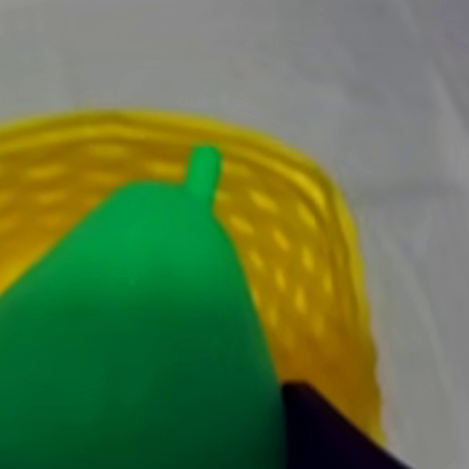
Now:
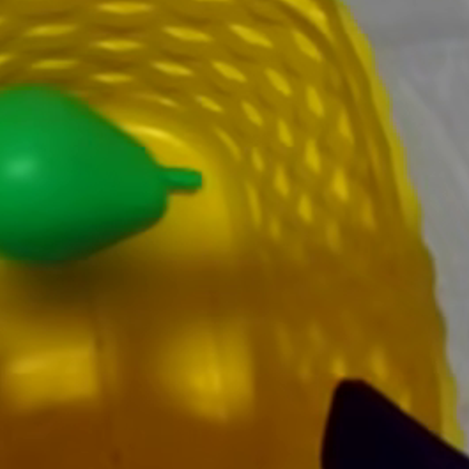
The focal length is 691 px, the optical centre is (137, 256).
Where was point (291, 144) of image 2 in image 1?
[284, 288]
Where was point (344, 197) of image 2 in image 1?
[318, 335]
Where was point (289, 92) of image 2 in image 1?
[287, 248]
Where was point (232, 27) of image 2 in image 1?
[249, 193]
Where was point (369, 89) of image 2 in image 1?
[349, 259]
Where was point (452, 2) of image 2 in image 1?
[436, 167]
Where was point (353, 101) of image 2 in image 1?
[336, 265]
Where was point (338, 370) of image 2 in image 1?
out of view
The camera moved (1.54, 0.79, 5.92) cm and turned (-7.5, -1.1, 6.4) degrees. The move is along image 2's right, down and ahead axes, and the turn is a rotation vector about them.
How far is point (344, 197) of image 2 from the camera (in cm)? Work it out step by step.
Same point in image 1: (318, 335)
Lens distortion: too large to triangulate
Estimated depth ≈ 21.3 cm
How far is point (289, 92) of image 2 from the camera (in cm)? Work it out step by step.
Same point in image 1: (287, 248)
Lens distortion: too large to triangulate
Estimated depth ≈ 23.3 cm
